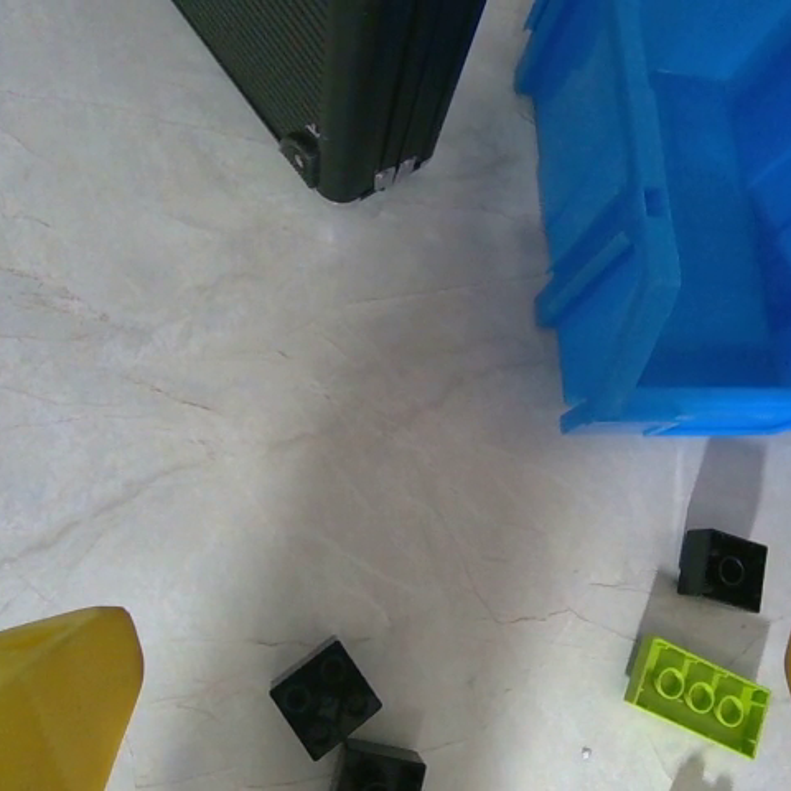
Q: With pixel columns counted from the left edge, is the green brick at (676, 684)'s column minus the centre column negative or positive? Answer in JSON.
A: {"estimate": "positive"}
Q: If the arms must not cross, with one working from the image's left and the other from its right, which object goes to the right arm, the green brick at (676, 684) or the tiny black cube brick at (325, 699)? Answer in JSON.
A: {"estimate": "the green brick"}
